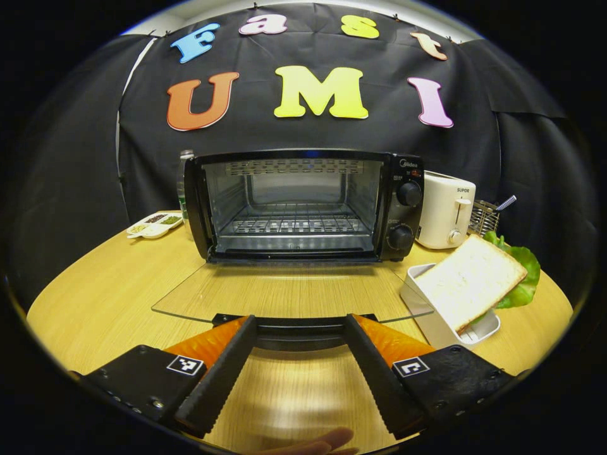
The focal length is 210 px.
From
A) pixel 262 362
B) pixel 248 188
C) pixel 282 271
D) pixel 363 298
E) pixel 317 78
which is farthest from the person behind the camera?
pixel 317 78

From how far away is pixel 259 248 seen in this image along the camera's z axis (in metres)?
0.300

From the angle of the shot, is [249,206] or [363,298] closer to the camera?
[363,298]

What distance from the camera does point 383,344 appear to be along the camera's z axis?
0.092m

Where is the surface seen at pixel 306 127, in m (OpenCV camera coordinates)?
(0.009, -0.374, 0.589)

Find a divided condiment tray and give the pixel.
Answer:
(155, 225)

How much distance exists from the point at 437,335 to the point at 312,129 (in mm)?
673

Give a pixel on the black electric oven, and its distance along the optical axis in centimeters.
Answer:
[301, 205], 47.2 centimeters

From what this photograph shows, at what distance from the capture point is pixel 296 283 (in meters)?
0.272

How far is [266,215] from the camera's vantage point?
41.5cm

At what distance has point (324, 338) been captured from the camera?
132mm

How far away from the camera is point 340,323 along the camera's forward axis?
13.5 cm

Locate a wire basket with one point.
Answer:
[484, 218]

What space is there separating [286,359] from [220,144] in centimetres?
69.7

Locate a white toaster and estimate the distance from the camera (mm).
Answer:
(444, 212), 298 mm

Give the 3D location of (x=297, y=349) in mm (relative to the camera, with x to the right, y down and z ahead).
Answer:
(-5, 110, 134)

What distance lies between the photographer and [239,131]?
58.7 centimetres

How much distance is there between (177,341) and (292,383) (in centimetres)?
13.7

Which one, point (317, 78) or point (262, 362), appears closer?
point (262, 362)

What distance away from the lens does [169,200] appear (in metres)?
0.666

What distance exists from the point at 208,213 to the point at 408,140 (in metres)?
0.684

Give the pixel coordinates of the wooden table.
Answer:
(105, 297)

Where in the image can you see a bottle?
(183, 183)
